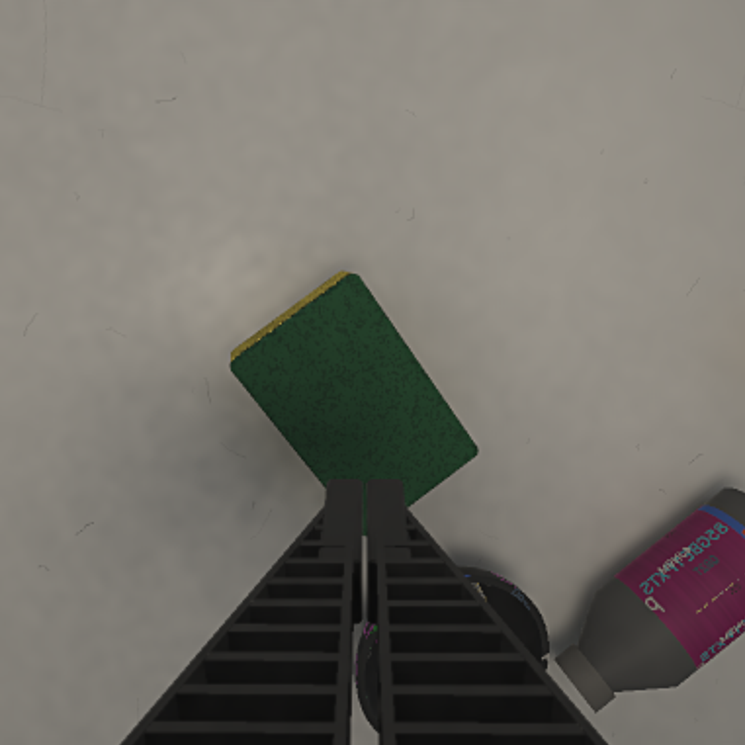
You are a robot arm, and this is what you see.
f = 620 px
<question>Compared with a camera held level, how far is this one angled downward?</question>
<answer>About 73 deg.</answer>
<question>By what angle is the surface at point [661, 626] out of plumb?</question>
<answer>About 51 deg.</answer>
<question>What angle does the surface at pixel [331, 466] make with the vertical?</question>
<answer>About 90 deg.</answer>
